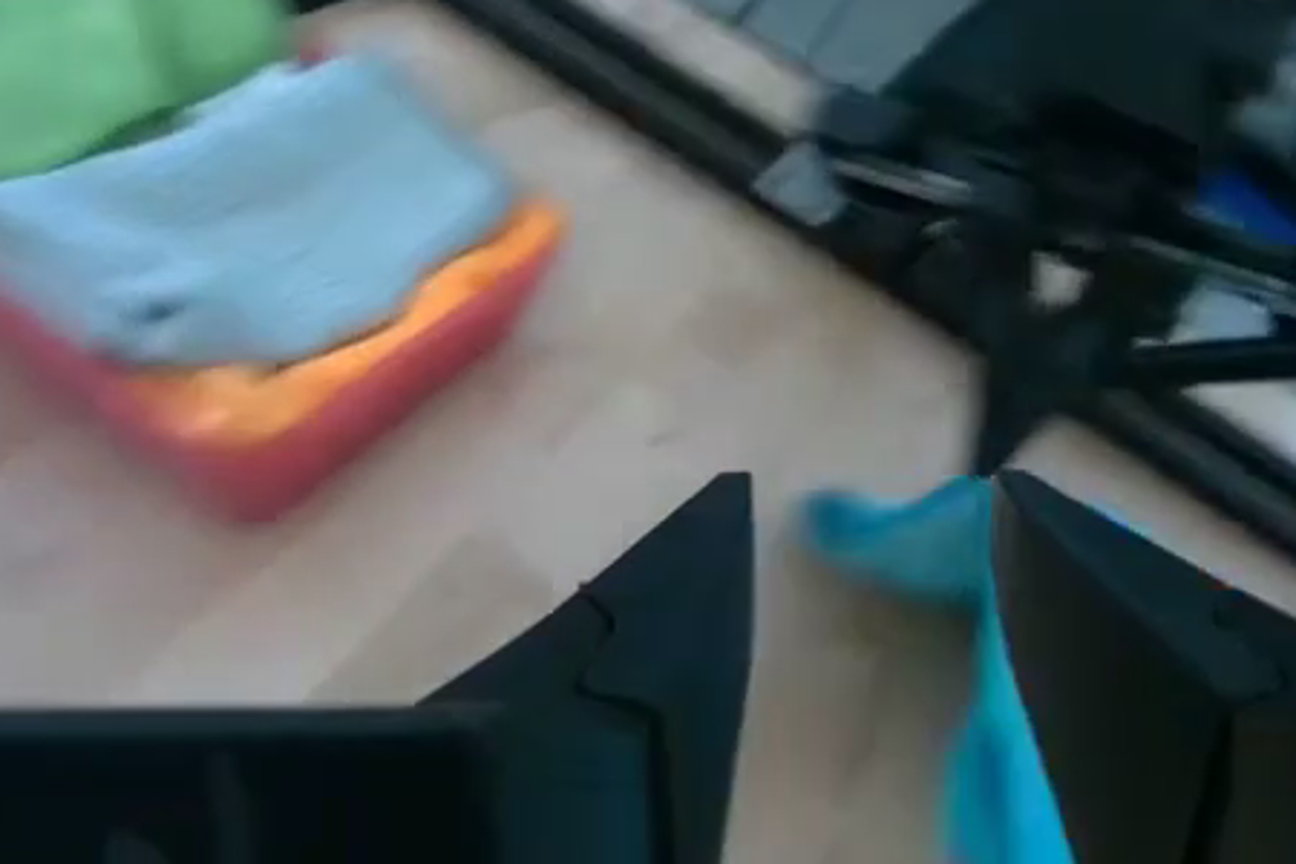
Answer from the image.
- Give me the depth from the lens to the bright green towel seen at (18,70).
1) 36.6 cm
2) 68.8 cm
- 1
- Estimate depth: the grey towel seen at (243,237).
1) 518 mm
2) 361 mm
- 2
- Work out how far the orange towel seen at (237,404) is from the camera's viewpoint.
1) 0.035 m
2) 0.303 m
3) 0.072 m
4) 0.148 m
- 2
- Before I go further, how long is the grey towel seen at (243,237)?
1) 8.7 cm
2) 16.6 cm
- 2
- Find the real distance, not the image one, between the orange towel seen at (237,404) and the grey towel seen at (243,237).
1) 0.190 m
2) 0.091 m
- 2
